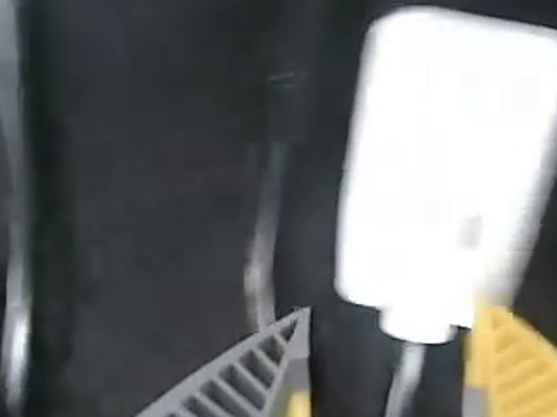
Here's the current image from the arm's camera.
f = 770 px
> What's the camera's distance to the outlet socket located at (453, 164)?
14.3 cm
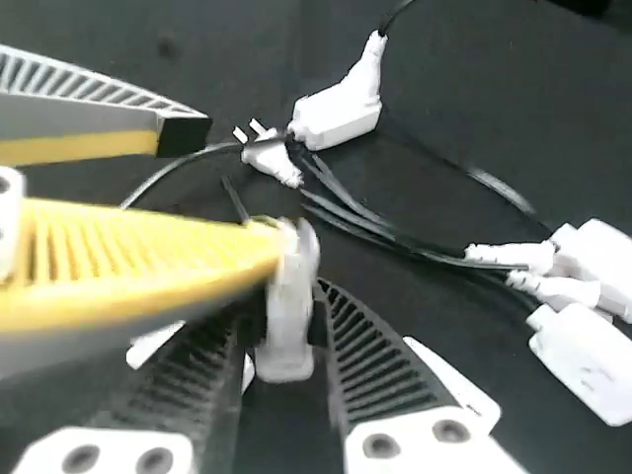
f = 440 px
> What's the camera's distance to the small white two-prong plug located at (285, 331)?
11.5 cm
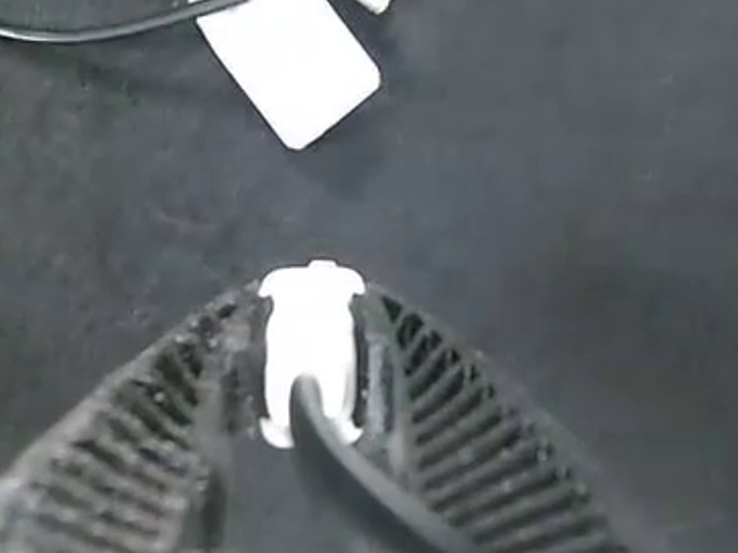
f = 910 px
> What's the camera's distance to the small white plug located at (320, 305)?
12.7 cm
